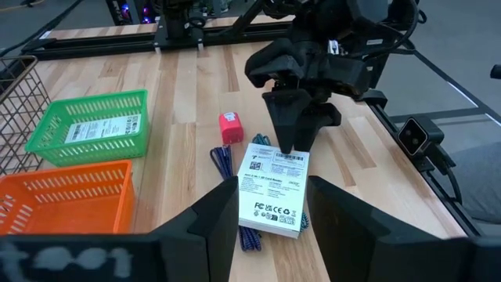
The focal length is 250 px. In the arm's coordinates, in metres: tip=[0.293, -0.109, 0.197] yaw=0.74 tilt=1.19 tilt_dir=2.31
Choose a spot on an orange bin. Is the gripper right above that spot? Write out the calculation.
Orange bin: at (72, 200)
Going straight down, the gripper lands: below the picture
Error right in the picture ~ -0.249 m
Error up in the picture ~ 0.129 m
Picture right, in the arm's axes = (cos(yaw), sin(yaw)) = (cos(0.74), sin(0.74)) = (0.738, 0.674)
Picture up, in the arm's axes = (-sin(yaw), cos(yaw)) = (-0.674, 0.738)
Move = error right * picture right + error up * picture up = -0.249 * (0.738, 0.674) + 0.129 * (-0.674, 0.738) = (-0.271, -0.073) m
New position = tip + move = (0.293, -0.109) + (-0.271, -0.073) = (0.022, -0.182) m
Length of the move = sqrt((-0.271)**2 + (-0.073)**2) = 0.281 m
Lined up (within 0.02 m)? 0.281 >= 0.02, so no
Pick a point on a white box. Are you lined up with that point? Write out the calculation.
White box: at (272, 171)
Going straight down, the gripper lands: below the picture
Error right in the picture ~ 0.015 m
Error up in the picture ~ 0.144 m
Picture right, in the arm's axes = (cos(yaw), sin(yaw)) = (cos(0.74), sin(0.74)) = (0.738, 0.674)
Picture up, in the arm's axes = (-sin(yaw), cos(yaw)) = (-0.674, 0.738)
Move = error right * picture right + error up * picture up = 0.015 * (0.738, 0.674) + 0.144 * (-0.674, 0.738) = (-0.086, 0.116) m
New position = tip + move = (0.293, -0.109) + (-0.086, 0.116) = (0.207, 0.007) m
Length of the move = sqrt((-0.086)**2 + 0.116**2) = 0.144 m
Lined up (within 0.02 m)? 0.144 >= 0.02, so no
